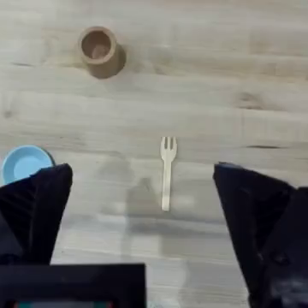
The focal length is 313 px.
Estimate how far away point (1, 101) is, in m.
0.504
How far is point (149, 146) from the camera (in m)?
0.487
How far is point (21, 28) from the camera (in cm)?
52.1
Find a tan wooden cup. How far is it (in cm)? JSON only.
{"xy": [97, 50], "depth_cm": 48.6}
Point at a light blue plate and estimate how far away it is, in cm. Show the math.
Position in the image: (26, 162)
Edge pixels: (2, 169), (48, 152)
Apparent size = √((48 − 2)² + (169 − 152)²) = 49 px
True size ≈ 7.5 cm
Distance from the camera = focal length × true size / apparent size = 313 × 7.5 / 49 = 47.9 cm
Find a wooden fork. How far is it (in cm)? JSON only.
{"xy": [166, 171], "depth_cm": 47.8}
